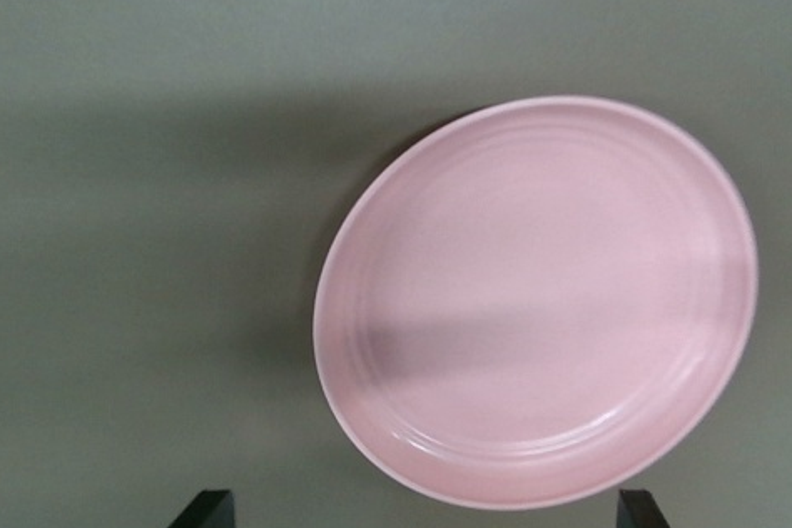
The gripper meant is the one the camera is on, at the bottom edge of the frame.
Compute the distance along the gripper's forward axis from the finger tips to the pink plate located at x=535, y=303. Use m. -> 0.138 metres
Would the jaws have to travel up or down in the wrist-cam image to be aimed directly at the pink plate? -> up
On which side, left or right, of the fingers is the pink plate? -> right
